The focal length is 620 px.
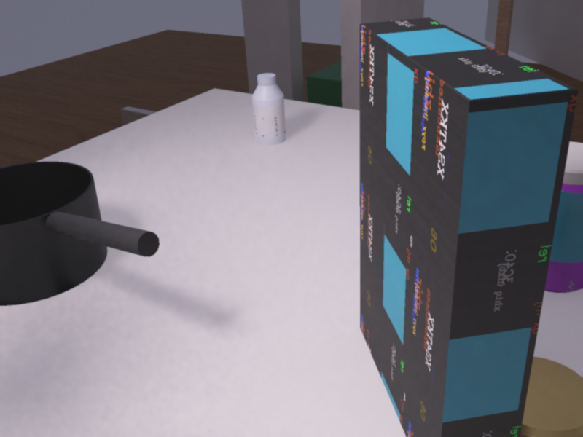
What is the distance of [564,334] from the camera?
22.22 inches

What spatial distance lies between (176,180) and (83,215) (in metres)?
0.26

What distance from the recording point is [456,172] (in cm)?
30.9

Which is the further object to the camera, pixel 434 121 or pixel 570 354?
pixel 570 354

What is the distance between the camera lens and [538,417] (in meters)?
0.43

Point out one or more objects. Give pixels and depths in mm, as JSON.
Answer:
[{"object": "bottle", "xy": [269, 111], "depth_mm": 996}, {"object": "box", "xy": [455, 222], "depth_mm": 318}]

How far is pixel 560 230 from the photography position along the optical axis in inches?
22.97

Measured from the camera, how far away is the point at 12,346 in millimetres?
593

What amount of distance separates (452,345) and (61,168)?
22.16 inches

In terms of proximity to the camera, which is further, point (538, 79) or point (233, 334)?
point (233, 334)

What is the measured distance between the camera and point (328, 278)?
0.67 meters

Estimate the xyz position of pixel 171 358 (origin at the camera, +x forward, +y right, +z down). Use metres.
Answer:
(0.564, -0.110, 0.128)

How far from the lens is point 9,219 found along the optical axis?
77.0 centimetres

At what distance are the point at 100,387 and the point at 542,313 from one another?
41.5cm

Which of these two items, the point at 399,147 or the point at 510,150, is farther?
the point at 399,147

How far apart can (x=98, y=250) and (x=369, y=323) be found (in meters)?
0.33

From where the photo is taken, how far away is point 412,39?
39.9cm

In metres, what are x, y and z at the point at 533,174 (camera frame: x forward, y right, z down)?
(0.308, 0.121, -0.022)
